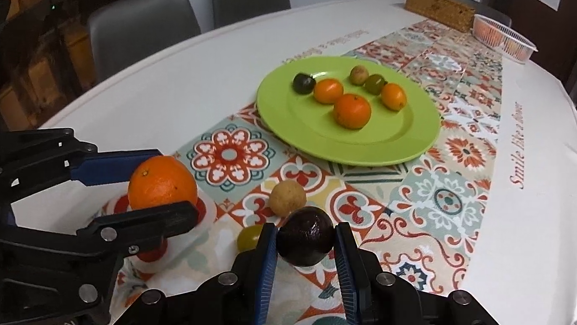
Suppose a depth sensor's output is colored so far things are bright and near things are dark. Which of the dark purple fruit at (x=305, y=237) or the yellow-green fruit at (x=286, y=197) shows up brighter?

the yellow-green fruit

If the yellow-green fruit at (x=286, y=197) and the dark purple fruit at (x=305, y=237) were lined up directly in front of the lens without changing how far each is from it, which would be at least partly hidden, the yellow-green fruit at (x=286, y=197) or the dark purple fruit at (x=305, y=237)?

the yellow-green fruit

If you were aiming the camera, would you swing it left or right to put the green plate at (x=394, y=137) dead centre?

right

